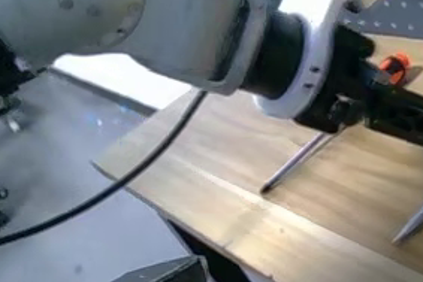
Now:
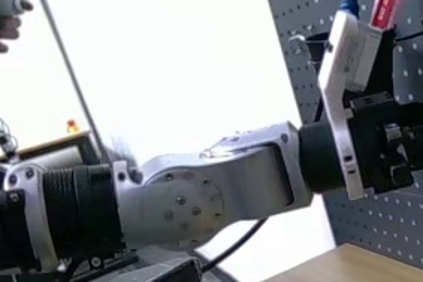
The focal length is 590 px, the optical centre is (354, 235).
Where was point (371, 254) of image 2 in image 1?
hidden
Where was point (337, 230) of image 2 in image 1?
hidden
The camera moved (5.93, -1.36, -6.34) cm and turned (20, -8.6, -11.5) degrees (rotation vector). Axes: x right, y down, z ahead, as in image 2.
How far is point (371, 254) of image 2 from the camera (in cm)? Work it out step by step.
Same point in image 1: hidden, so can't triangulate
Depth by eye ≈ 80.7 cm
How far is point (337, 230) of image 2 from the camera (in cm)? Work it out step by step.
Same point in image 1: hidden, so can't triangulate
Depth by eye ≈ 88.3 cm
